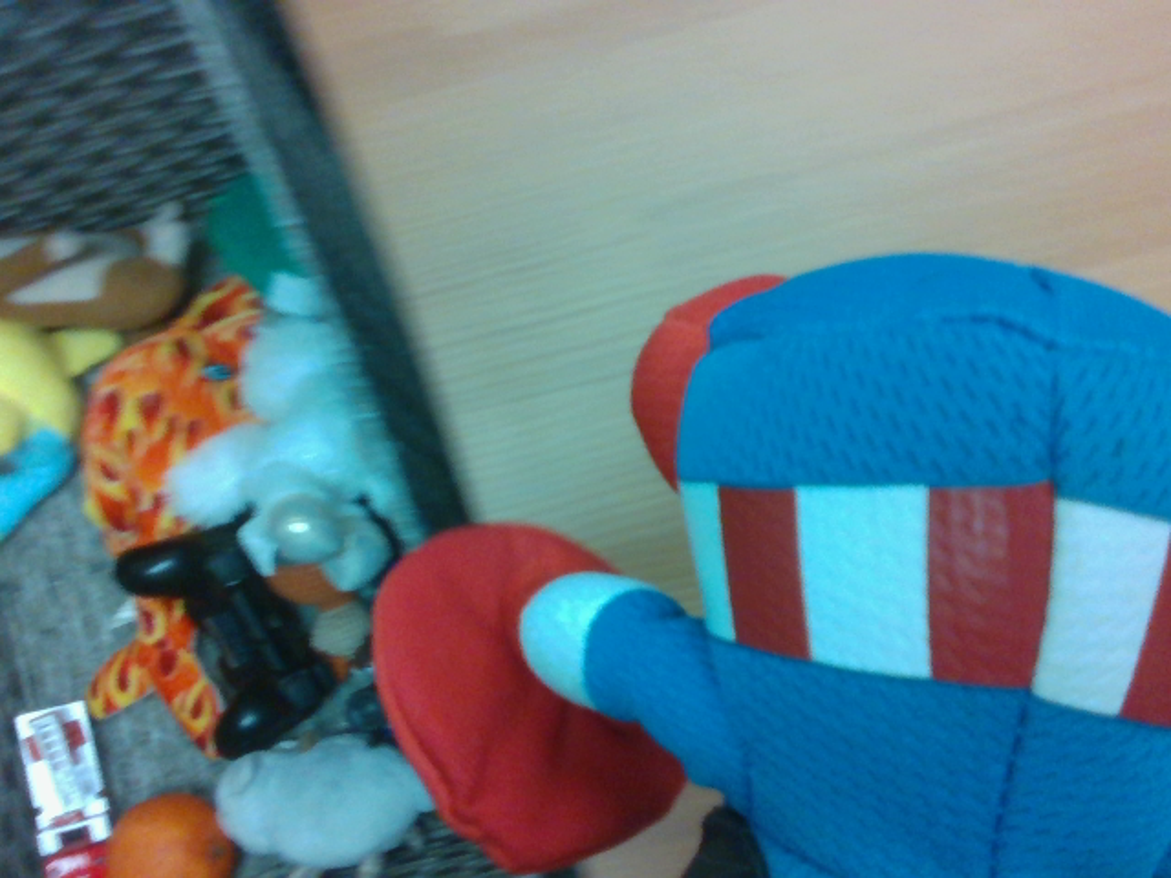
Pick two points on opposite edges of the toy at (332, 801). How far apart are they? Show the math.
True size ≈ 13.2 cm
Opposite edges: (219, 784), (418, 814)
Apparent size = sqrt((418 - 219)^2 + (814 - 784)^2) = 201 px
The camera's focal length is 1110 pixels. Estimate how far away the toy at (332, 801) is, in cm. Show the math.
Distance = focal length * true size / apparent size = 1110 * 13.2 / 201 = 72.9 cm
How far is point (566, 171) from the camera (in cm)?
31.6
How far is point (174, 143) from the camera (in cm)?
69.6
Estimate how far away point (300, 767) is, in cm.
70.8
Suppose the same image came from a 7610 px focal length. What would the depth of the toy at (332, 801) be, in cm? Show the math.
Distance = focal length * true size / apparent size = 7610 * 13.2 / 201 = 499.8 cm
